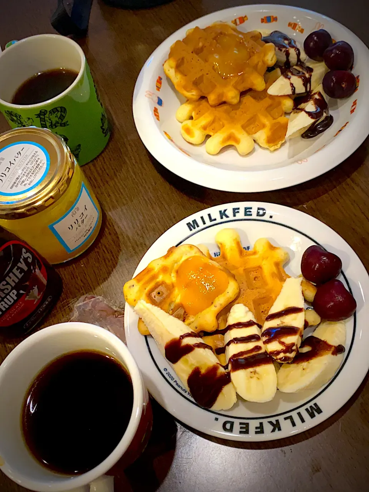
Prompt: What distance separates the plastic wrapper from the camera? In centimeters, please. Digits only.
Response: 41.9

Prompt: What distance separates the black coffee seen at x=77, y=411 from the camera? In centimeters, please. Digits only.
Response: 34.1

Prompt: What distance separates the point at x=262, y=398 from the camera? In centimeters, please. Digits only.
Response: 34.8

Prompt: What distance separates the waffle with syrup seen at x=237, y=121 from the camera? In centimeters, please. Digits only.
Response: 47.4

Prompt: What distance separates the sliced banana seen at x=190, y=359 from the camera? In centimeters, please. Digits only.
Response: 35.8

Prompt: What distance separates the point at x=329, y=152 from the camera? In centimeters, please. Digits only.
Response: 42.3

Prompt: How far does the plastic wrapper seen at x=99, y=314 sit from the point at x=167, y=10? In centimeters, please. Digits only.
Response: 34.1

